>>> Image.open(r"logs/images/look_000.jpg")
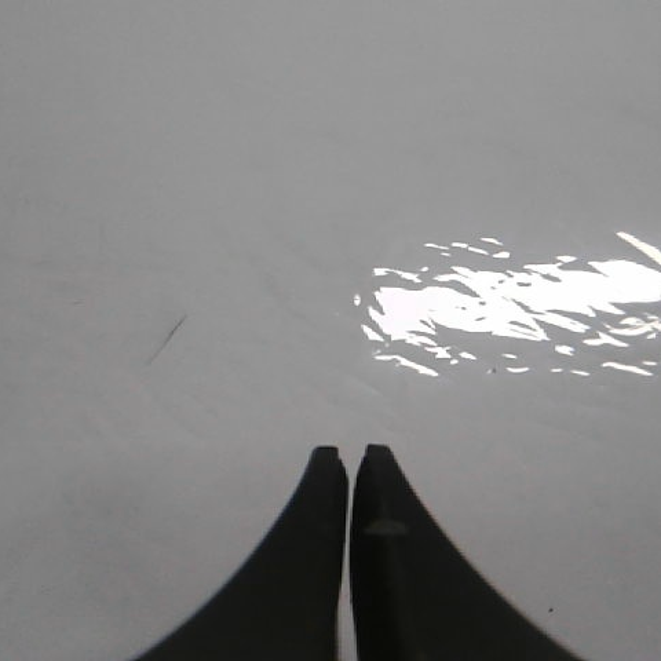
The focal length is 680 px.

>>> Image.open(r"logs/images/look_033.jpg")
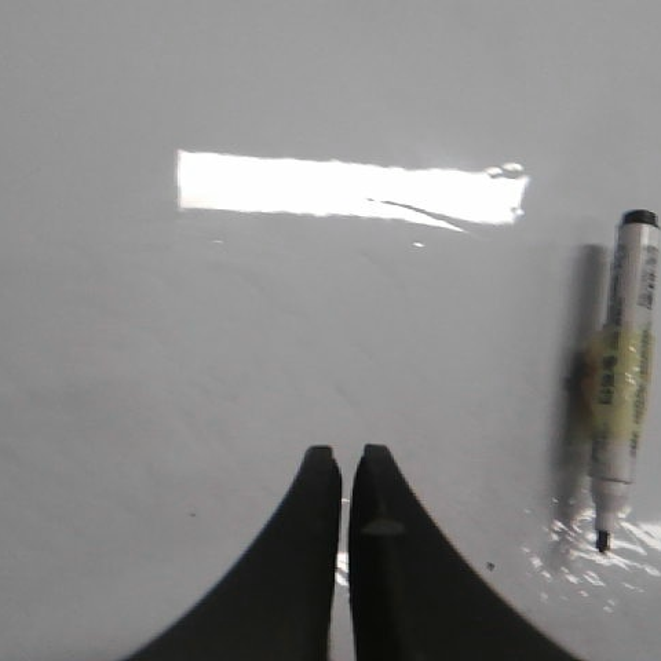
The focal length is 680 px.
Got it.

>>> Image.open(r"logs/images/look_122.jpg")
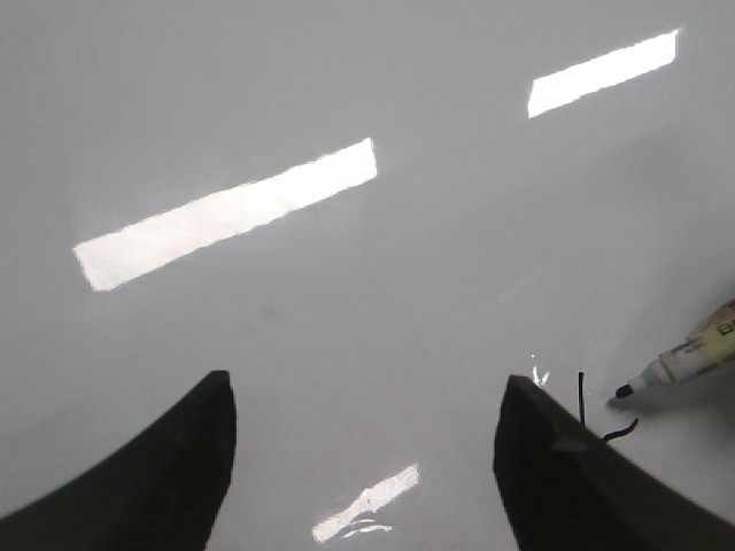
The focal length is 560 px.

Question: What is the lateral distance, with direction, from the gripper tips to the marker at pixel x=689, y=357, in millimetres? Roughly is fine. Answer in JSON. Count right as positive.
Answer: {"right_mm": 151}

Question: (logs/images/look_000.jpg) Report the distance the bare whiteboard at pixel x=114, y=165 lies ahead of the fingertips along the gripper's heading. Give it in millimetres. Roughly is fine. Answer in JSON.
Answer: {"result_mm": 123}

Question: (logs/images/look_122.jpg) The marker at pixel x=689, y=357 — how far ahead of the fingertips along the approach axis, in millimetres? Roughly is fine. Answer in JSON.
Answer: {"result_mm": 131}

